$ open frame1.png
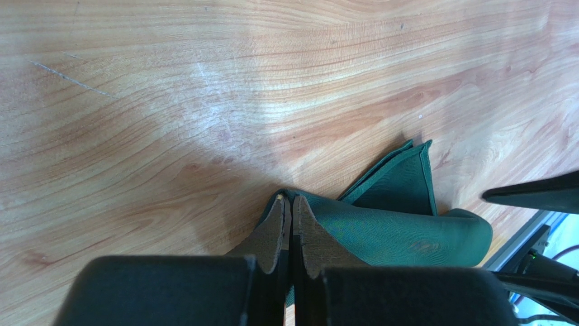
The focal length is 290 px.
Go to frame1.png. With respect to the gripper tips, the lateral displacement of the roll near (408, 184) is 9 cm to the right.
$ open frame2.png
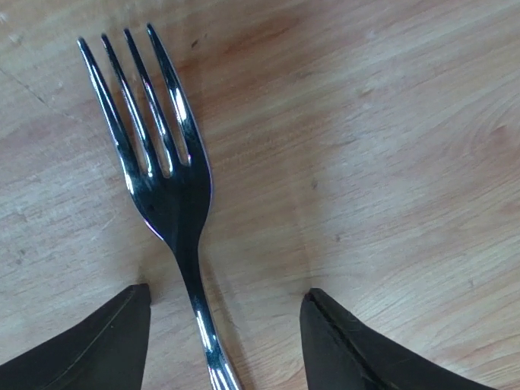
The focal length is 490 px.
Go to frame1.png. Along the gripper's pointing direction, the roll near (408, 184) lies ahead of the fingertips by 5 cm.
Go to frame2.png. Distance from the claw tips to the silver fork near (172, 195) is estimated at 4 cm.
